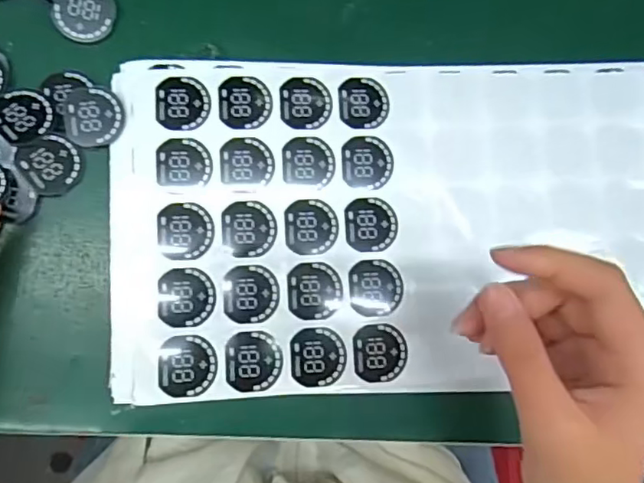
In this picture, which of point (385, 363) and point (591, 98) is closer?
point (385, 363)

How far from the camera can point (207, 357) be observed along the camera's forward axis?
0.295 metres

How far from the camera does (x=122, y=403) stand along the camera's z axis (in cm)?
28.6

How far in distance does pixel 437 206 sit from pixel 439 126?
4.6 centimetres

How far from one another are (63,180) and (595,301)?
0.253 metres

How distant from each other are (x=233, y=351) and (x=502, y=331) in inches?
5.23

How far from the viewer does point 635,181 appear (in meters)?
0.341

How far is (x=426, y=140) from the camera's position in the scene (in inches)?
12.83

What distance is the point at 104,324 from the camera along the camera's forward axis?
0.291 meters

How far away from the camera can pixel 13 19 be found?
0.296 meters

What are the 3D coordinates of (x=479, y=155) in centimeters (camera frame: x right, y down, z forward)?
(9.0, -5.0, 33.2)

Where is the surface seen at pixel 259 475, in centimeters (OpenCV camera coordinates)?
(-4.1, 15.1, 38.4)

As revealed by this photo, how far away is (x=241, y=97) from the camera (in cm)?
30.7

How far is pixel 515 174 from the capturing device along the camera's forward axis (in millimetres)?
335

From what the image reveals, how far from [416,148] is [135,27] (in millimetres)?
170

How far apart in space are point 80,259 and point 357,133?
0.528 feet

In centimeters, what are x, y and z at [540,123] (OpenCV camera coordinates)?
(12.7, -6.9, 33.7)

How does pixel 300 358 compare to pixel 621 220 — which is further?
pixel 621 220

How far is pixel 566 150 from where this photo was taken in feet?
1.110

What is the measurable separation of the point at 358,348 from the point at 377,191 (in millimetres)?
85
